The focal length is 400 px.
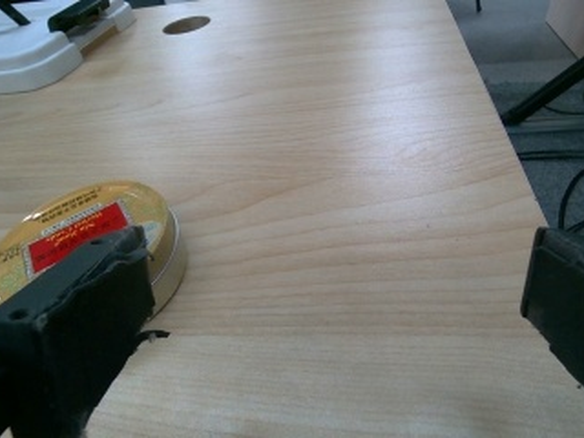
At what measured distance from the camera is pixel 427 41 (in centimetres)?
28.9

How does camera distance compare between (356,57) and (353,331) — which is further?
(356,57)

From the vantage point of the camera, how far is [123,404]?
0.13 m

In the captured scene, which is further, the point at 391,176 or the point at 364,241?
the point at 391,176

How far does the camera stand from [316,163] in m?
0.20

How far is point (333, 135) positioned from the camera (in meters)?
0.22

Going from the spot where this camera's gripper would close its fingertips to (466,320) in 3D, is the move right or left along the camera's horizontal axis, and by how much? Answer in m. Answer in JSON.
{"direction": "right", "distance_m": 0.045}

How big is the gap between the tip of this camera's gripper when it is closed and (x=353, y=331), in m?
0.04

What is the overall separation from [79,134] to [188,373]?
20.4cm

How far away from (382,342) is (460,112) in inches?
5.75

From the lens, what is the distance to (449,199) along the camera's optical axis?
0.17 meters

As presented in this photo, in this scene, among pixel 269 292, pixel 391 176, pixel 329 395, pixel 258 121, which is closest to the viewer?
pixel 329 395

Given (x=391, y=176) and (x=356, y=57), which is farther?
(x=356, y=57)

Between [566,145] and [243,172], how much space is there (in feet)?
3.78

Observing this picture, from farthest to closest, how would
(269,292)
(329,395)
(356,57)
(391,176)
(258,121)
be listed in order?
1. (356,57)
2. (258,121)
3. (391,176)
4. (269,292)
5. (329,395)

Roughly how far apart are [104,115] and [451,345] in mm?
266

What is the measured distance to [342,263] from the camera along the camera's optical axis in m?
0.15

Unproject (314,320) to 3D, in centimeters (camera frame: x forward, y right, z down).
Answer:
(13.8, 0.8, 3.5)

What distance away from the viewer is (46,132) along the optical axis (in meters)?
0.28

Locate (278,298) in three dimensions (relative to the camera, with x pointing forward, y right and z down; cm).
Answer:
(14.7, -0.5, 2.9)

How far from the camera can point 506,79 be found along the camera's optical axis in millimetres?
1320

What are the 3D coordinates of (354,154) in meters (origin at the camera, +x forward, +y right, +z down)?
(0.203, 0.032, -0.033)

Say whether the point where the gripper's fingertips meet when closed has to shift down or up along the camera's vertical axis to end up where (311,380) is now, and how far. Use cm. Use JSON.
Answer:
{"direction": "down", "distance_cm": 4.4}

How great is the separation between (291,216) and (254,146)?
0.06 meters

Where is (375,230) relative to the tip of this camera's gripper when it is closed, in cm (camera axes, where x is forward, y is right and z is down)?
(5.1, 2.2, -0.2)

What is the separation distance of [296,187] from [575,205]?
3.156 ft

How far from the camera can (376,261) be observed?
0.15 meters
